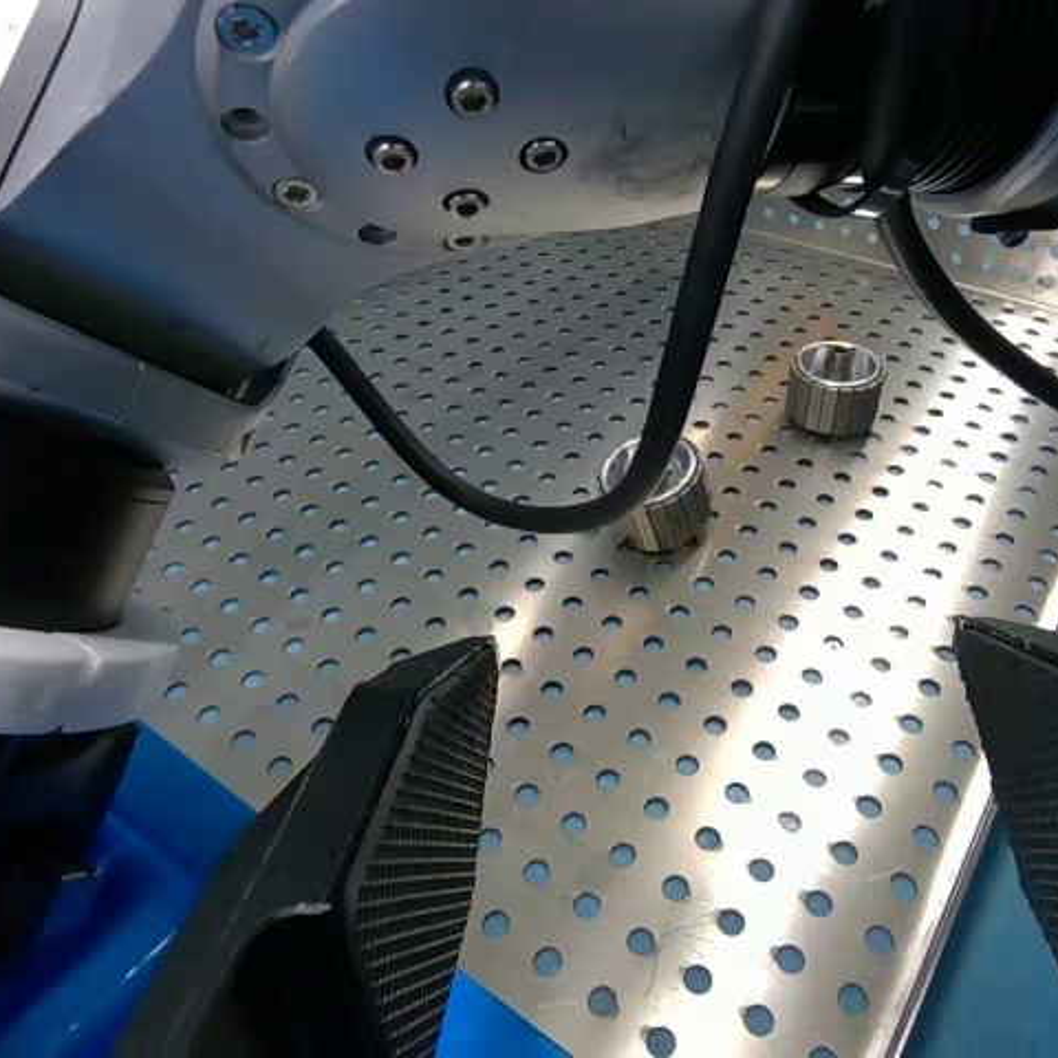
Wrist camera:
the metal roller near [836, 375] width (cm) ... 3
